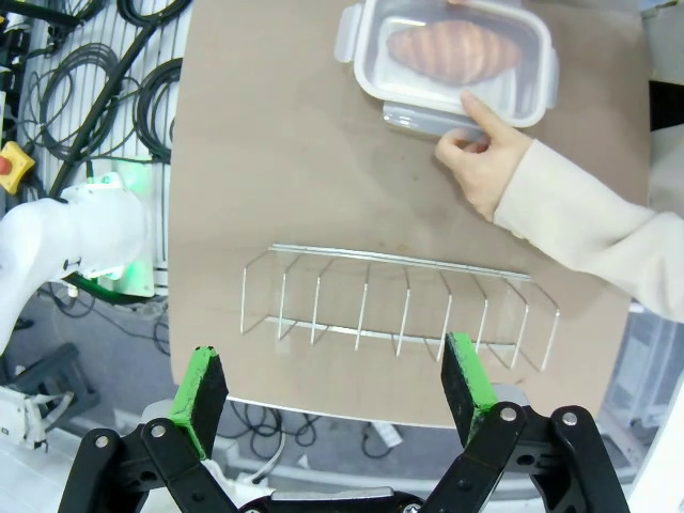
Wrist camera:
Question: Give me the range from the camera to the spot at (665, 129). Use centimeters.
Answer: 35 cm

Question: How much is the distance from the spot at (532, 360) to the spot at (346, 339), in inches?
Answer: 9 in

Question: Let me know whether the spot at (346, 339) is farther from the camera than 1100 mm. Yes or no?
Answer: no

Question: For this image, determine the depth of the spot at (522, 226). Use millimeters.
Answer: 312 mm

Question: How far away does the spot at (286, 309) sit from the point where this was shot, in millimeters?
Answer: 447 mm

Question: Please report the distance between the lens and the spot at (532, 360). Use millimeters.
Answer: 428 mm

